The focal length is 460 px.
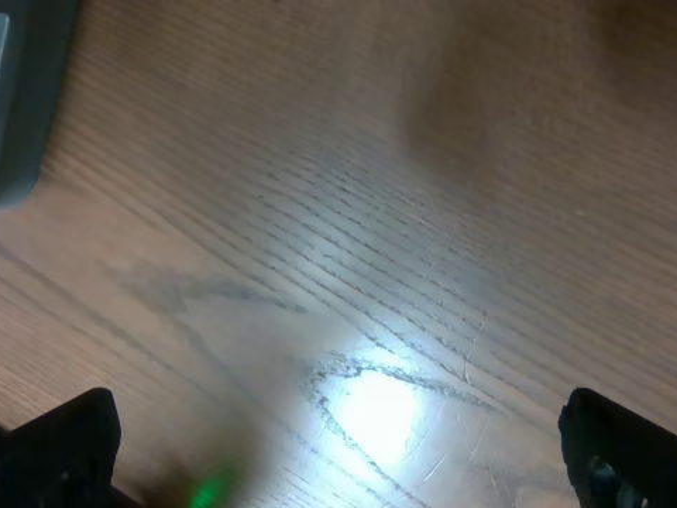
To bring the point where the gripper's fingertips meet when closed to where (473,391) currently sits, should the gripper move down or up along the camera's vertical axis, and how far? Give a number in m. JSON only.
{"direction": "down", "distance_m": 0.033}

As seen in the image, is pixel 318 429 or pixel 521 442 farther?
pixel 318 429

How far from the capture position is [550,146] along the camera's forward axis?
18.4 cm

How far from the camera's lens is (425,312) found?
21.8 centimetres

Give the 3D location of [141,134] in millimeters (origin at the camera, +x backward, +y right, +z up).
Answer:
(-231, -100, 61)

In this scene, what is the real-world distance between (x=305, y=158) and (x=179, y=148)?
6.6 centimetres

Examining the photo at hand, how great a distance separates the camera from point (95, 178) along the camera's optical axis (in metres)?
0.246

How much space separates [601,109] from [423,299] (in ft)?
0.350

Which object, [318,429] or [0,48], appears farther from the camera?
[318,429]

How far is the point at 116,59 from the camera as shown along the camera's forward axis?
0.730 feet

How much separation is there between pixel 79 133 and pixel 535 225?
231 mm

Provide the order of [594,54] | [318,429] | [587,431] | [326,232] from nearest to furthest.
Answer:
[587,431], [594,54], [326,232], [318,429]

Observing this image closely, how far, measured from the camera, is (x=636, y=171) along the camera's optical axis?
179mm

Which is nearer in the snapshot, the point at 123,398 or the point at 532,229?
the point at 532,229

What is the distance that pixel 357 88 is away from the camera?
0.197 metres

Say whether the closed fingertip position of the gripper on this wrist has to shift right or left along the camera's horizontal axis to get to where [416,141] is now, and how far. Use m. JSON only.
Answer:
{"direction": "right", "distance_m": 0.035}

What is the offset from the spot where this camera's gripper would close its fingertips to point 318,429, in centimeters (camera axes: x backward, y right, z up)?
(-15.9, -1.0, -6.4)

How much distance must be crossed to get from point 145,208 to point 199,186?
0.117 feet

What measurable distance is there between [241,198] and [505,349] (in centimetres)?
14.5

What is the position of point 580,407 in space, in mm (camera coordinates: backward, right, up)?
(-86, 45, -29)

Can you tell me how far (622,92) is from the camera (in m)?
0.173

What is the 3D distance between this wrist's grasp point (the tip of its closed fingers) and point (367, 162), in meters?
0.134

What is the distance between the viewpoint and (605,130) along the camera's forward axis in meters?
0.178

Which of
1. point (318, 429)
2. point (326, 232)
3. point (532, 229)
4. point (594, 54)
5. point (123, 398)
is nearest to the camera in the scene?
point (594, 54)

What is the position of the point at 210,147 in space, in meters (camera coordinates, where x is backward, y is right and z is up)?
(-0.223, -0.062, 0.052)

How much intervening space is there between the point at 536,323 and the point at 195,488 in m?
0.234

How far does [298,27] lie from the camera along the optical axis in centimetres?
19.6
